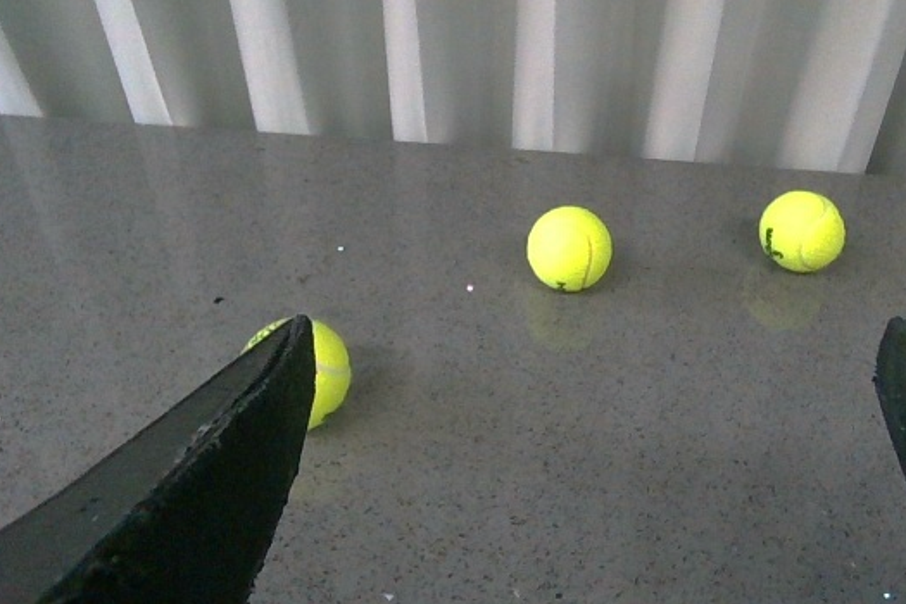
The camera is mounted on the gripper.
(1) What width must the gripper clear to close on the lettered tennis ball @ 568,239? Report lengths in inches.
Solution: roughly 2.6 in
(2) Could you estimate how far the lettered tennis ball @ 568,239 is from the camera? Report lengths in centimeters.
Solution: roughly 52.9 cm
